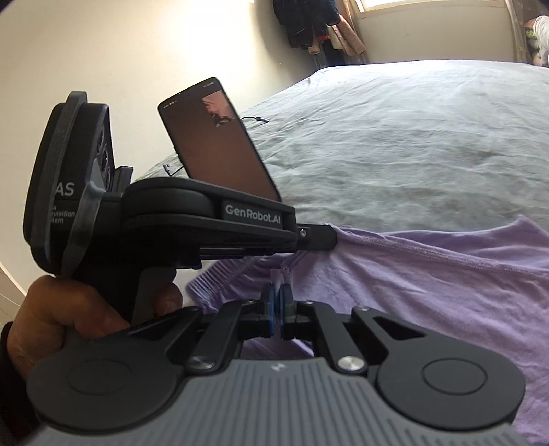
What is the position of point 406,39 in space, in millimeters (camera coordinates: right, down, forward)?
(1181, -1708, 1619)

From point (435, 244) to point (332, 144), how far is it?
30.4 cm

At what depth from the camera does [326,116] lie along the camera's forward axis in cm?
57.6

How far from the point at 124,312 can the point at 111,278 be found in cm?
1.9

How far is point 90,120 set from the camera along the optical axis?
91mm

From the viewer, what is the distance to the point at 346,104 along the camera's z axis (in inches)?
24.44

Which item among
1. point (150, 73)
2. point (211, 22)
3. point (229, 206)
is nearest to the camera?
point (229, 206)

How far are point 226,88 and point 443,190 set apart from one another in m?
1.85

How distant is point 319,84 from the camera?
43.19 inches

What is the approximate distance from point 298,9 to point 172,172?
2.07m

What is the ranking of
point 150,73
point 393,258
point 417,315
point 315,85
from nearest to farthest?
point 417,315 < point 393,258 < point 315,85 < point 150,73

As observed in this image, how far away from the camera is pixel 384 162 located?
0.32 metres

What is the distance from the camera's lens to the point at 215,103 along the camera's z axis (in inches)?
9.64

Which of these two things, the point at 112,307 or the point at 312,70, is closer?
the point at 112,307

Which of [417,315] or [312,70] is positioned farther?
[312,70]

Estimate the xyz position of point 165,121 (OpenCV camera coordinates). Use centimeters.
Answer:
(-12.0, -11.4, 24.0)

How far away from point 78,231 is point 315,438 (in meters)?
0.11

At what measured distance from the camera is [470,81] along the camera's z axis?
0.51 meters

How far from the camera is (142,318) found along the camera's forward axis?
117 mm

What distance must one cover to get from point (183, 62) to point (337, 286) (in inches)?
71.93

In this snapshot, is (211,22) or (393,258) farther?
(211,22)

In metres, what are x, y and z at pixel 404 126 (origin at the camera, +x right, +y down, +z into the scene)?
(0.227, -0.181, 0.388)

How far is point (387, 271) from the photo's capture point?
16.4 cm
